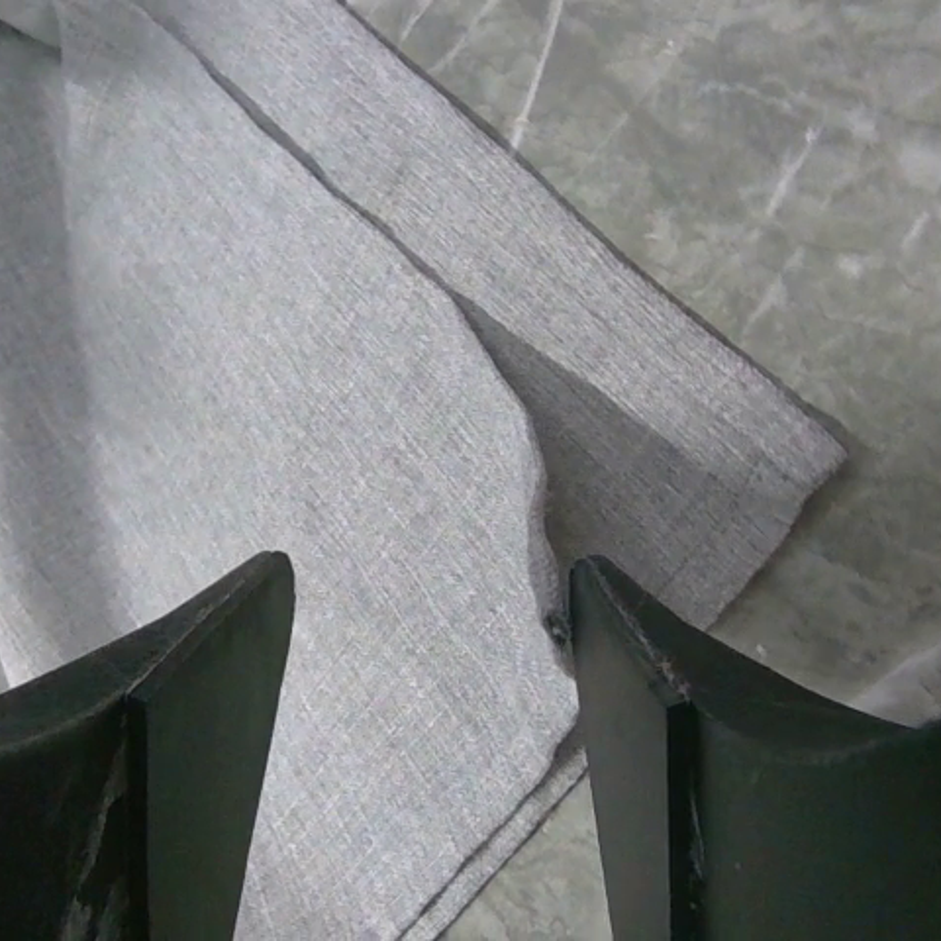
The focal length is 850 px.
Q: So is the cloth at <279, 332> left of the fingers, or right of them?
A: The cloth at <279, 332>? left.
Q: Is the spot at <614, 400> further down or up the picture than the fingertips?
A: In the picture, the spot at <614, 400> appears further up.
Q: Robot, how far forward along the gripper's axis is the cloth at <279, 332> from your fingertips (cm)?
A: 10.8 centimeters in the pointing direction.
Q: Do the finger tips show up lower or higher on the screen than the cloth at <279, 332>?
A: The finger tips are lower in the picture.
